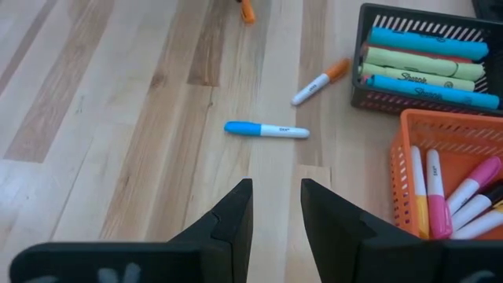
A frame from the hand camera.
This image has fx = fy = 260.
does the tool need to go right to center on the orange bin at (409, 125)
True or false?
True.
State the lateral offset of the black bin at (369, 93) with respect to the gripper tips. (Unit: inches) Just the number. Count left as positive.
-4.0
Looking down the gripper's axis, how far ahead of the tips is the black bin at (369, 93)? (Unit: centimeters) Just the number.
15.2
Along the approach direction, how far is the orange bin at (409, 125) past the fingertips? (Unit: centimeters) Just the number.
12.4
